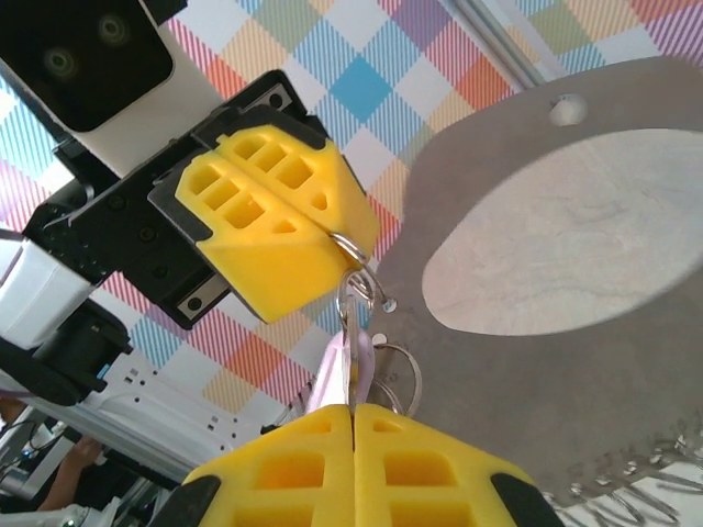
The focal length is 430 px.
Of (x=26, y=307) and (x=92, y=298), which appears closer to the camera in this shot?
(x=26, y=307)

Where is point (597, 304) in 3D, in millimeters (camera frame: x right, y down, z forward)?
(267, 42, 456)

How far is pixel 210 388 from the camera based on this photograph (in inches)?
32.75

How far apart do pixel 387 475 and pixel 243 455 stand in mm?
24

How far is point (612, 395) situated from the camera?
38.0cm

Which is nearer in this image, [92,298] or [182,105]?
[182,105]

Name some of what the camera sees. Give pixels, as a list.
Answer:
- keyring [399,371]
- key [335,373]

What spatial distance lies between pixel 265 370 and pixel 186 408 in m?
0.358

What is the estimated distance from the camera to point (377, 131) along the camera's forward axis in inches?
31.84

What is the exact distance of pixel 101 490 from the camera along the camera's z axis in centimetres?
126.5

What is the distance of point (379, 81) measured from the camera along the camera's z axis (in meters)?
0.791

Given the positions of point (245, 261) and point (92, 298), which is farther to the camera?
point (92, 298)

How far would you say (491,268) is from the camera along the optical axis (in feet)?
2.117

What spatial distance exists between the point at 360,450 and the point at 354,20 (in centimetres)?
83.1

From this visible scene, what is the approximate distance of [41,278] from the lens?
0.324m

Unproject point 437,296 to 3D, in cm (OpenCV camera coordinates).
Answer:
(15.0, 5.3, 71.1)

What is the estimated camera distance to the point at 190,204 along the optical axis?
0.127 metres

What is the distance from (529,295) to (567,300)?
5.5cm
